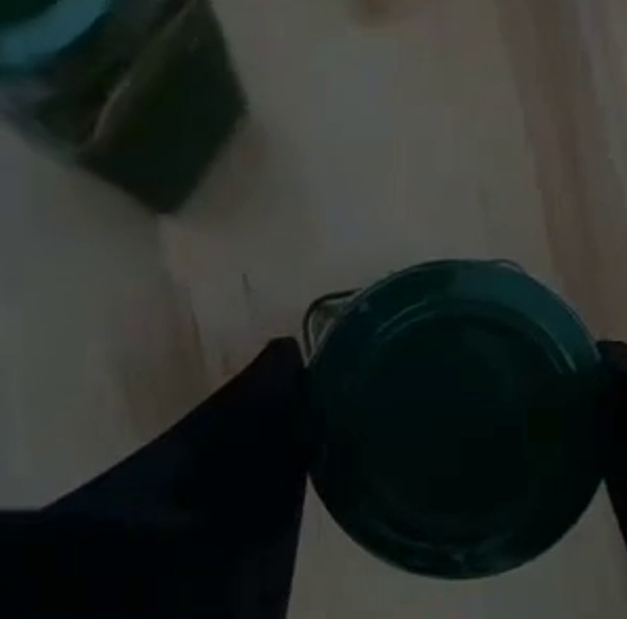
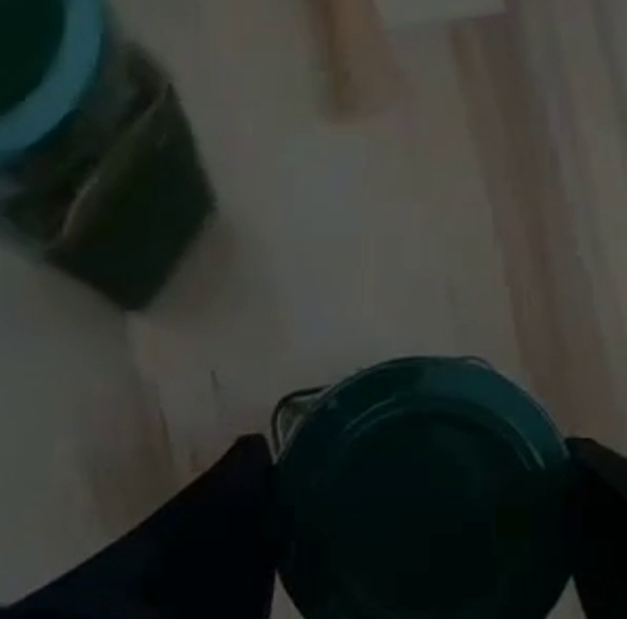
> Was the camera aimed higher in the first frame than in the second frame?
no
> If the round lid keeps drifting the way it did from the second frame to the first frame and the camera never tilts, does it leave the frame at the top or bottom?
top
